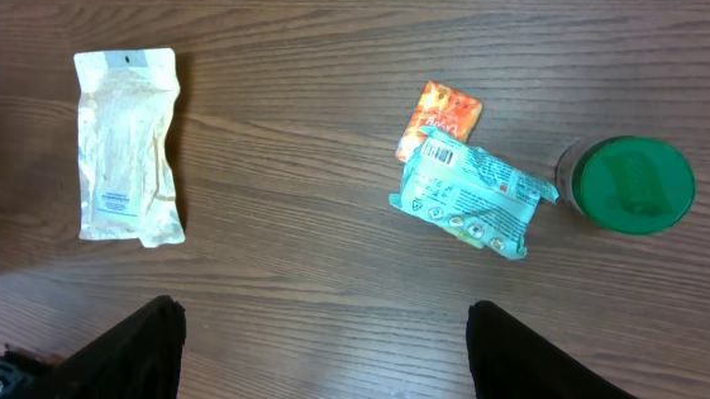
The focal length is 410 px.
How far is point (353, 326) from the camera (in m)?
0.425
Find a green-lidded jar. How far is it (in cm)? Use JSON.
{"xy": [623, 176], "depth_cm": 27.2}
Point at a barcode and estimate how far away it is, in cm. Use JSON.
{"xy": [434, 151], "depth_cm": 34.7}
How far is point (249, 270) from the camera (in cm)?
46.0
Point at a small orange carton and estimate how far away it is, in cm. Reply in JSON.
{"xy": [448, 109], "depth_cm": 35.8}
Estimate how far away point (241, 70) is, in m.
0.451
